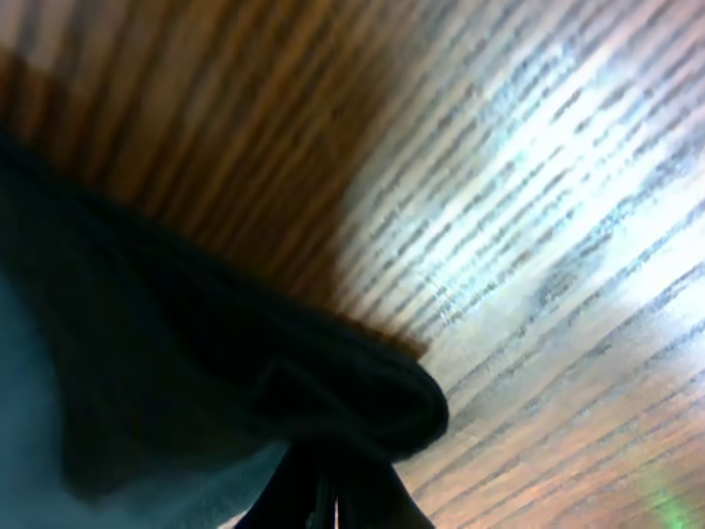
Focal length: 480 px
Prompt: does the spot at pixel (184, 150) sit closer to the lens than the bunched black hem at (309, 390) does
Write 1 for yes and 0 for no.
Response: 1

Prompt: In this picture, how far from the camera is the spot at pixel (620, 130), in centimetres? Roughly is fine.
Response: Around 6 cm.

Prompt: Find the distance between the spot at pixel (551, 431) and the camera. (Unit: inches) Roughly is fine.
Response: Around 4 in.

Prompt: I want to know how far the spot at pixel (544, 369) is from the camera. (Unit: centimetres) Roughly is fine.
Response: Around 9 cm.

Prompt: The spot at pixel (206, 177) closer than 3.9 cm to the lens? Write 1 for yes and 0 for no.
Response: 0

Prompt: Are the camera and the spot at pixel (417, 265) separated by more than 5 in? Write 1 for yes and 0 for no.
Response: 0

